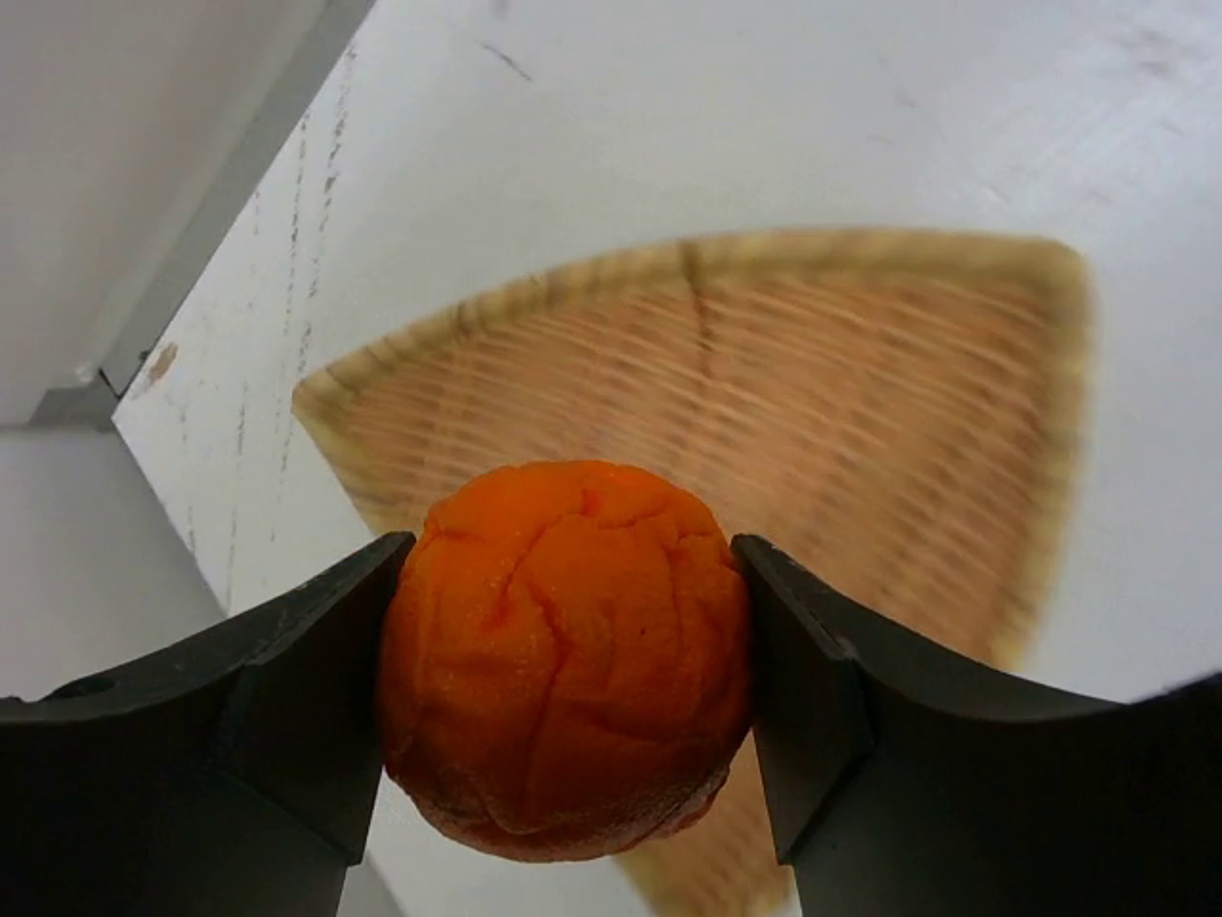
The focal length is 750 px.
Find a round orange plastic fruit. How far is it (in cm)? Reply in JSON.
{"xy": [566, 660], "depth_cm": 10.1}
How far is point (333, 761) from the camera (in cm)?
10.6
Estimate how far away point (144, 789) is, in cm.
6.3
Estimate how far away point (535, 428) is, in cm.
26.0
